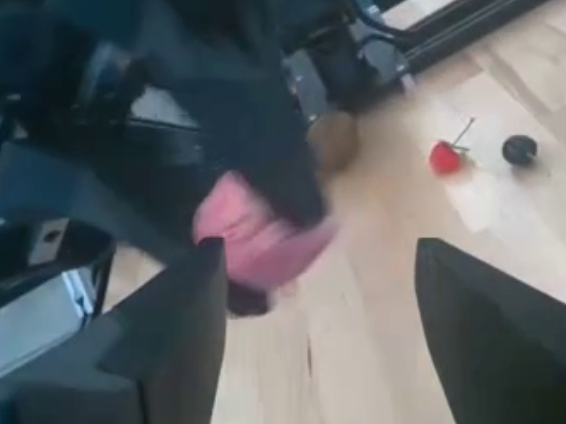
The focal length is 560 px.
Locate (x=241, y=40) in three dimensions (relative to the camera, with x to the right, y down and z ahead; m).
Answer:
(-0.009, -0.038, 0.119)

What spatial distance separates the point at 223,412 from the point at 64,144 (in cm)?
30.0

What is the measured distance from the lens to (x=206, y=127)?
126 millimetres

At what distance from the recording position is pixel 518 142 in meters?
0.413

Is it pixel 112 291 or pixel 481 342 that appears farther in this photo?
pixel 112 291

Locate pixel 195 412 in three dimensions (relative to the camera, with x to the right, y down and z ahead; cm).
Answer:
(-1.2, 2.7, 7.6)

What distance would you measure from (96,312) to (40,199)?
455 millimetres

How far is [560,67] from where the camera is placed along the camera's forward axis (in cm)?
47.3

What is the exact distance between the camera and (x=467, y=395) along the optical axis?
3.45 inches

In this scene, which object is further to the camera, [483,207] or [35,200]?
[483,207]

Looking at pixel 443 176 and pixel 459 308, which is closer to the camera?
pixel 459 308

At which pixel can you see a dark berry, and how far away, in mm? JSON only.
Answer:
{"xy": [518, 149], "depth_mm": 412}

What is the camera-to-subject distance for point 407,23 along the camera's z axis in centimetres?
65.5

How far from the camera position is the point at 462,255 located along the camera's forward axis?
9.7 centimetres

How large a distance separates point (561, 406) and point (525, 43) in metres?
0.532

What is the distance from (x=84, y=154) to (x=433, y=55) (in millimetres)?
494

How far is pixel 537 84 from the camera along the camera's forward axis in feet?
1.554

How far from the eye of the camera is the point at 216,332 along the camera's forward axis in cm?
9.0
